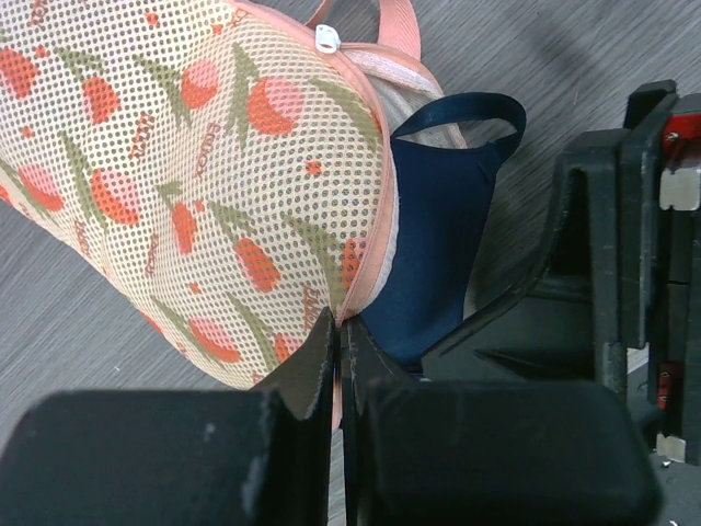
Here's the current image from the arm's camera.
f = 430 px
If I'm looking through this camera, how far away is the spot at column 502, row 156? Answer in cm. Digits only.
20.4

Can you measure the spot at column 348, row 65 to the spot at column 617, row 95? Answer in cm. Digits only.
13.1

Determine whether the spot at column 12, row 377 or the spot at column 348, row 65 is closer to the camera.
spot at column 348, row 65

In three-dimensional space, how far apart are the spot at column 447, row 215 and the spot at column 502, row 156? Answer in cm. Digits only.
4.2

